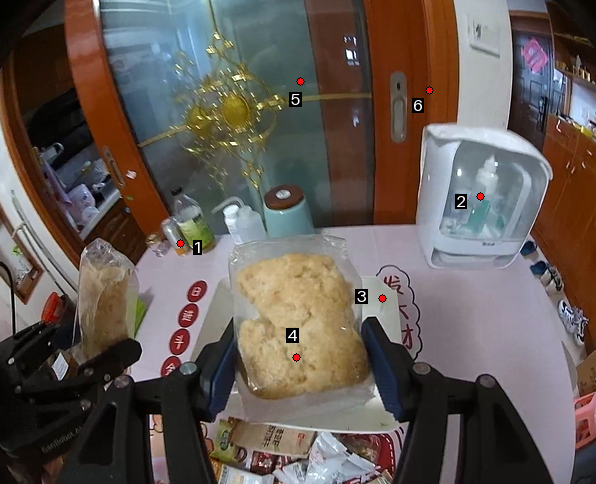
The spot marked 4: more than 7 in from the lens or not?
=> No.
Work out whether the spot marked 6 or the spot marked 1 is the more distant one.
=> The spot marked 1.
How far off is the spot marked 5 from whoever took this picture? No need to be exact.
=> 16 in.
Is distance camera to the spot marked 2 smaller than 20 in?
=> Yes.
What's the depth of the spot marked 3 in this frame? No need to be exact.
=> 16 in.
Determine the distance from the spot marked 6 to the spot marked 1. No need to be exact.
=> 28 in.
